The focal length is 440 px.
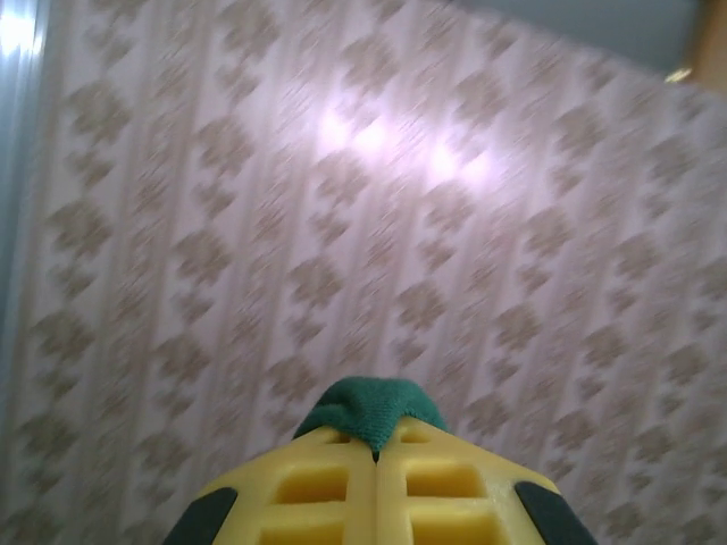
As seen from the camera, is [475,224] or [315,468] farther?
[475,224]

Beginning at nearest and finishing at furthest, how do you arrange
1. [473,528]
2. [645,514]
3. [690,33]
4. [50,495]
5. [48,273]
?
1. [473,528]
2. [48,273]
3. [50,495]
4. [645,514]
5. [690,33]

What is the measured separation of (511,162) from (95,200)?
0.503 metres

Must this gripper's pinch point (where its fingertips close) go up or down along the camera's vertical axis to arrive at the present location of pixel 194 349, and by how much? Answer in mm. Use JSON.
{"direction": "down", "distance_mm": 62}

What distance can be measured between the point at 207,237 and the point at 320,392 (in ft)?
0.812

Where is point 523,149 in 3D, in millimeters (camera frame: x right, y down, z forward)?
(197, -157, 557)

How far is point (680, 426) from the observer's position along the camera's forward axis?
26.53 inches

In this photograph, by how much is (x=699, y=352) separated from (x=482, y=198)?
0.417m

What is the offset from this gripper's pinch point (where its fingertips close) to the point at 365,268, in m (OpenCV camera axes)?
(-0.005, -0.040, 0.471)

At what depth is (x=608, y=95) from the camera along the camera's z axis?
1.823 ft

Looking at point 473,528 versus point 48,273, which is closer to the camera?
point 473,528

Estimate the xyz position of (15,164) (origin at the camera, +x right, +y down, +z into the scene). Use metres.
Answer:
(-0.385, -0.119, 0.478)

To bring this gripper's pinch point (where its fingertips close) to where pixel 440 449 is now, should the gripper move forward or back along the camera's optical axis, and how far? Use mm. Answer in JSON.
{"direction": "back", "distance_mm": 20}

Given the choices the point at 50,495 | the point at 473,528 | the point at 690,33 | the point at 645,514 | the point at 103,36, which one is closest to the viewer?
the point at 473,528

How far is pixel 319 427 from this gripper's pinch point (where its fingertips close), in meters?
0.015

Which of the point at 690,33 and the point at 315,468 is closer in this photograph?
the point at 315,468

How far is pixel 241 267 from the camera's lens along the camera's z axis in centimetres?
54.5

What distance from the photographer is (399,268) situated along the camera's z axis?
57.0 cm

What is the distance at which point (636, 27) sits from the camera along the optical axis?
1979mm

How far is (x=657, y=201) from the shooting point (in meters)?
0.594

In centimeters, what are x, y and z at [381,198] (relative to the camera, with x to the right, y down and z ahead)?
(1.7, -9.3, 54.9)

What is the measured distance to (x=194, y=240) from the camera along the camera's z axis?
531mm

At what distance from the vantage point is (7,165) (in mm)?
473

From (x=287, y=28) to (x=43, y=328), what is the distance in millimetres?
457

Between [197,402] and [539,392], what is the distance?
0.471 m

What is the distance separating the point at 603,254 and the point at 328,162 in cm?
39.0

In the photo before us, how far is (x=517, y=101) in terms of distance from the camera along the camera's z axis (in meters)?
0.543
